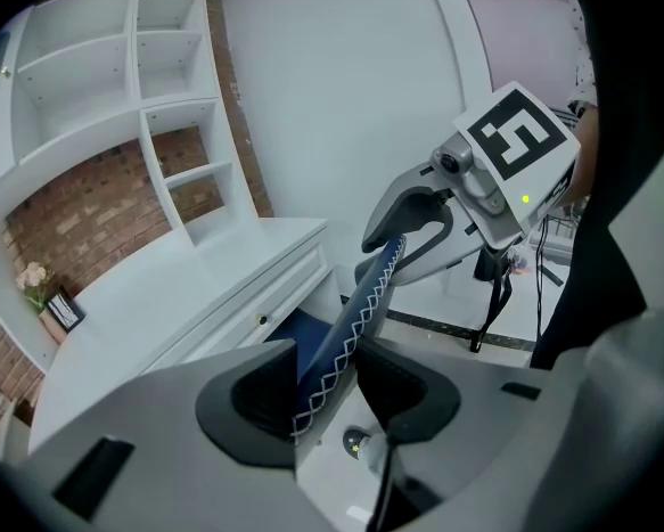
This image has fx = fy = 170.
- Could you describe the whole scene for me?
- The view looks out over gripper jaws towards a white desk and shelving unit set against a brick-patterned wall. The shelves in view look mostly empty, and pale flowers decorate the left side. On the right, another gripper carries a black-and-white square marker, and part of a person can be seen behind it.
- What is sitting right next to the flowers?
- A small dark picture frame is next to the flowers.
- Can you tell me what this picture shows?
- It shows a room with white furniture, seen from a gripper's camera, as two grippers hold a dark blue item with a pale zigzag pattern along it.
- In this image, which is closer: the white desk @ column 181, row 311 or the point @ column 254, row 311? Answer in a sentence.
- The closer one is the white desk.
